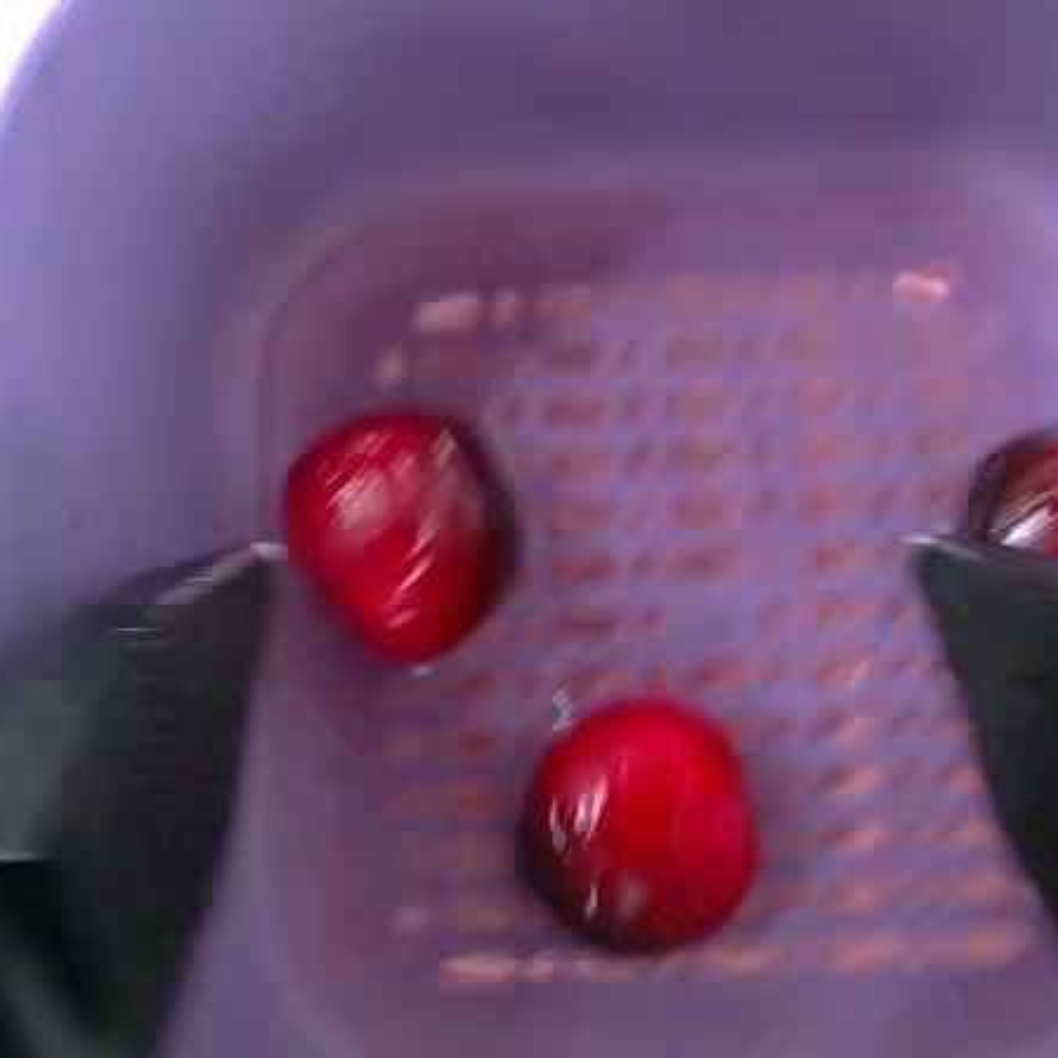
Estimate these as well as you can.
Of the red cherry at column 638, row 823 and the colander at column 754, row 220, the lower depth value goes to the red cherry.
The distance from the red cherry at column 638, row 823 to the colander at column 754, row 220 is 8.5 centimetres.
For the red cherry at column 638, row 823, the width is 2.9 centimetres.
